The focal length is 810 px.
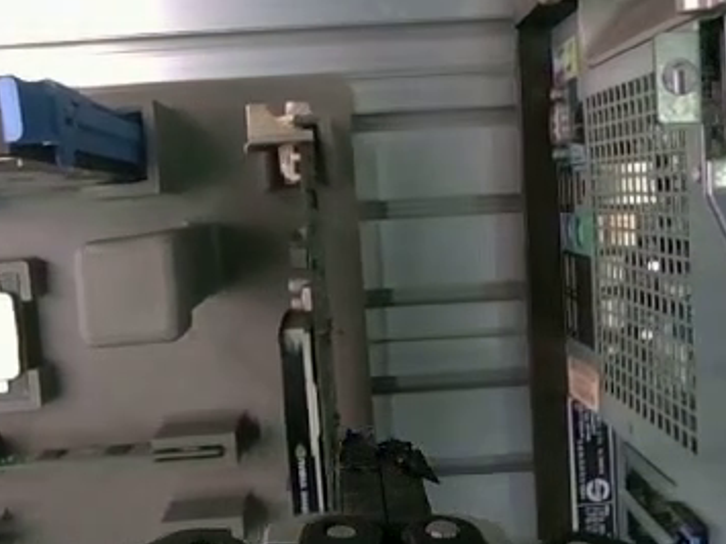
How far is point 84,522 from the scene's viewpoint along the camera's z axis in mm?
364

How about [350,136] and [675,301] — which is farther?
[350,136]

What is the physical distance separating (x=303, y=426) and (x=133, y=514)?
0.402 ft

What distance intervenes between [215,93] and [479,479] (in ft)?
0.70

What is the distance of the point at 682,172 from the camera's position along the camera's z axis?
0.747 feet

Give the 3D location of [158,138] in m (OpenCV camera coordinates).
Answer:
(-0.082, -0.054, 0.319)

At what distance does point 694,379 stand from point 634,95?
92 mm

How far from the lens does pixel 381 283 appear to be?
1.210 feet

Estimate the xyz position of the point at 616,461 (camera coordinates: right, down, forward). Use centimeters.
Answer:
(11.0, 8.2, 35.9)

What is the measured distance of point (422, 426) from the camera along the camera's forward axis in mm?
375

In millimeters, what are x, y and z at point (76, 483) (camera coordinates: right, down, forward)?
(-128, 95, 363)

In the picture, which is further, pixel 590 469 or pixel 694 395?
pixel 590 469

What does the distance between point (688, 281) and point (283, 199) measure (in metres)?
0.18

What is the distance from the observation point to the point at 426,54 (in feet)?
1.18

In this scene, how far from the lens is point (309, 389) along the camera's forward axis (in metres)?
0.29

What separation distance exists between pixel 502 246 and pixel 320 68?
115 millimetres

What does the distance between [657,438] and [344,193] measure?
6.54 inches

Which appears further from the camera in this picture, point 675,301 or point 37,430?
point 37,430

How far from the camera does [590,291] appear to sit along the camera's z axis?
319 millimetres

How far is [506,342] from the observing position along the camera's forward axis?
37.3cm

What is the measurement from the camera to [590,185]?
1.016 feet
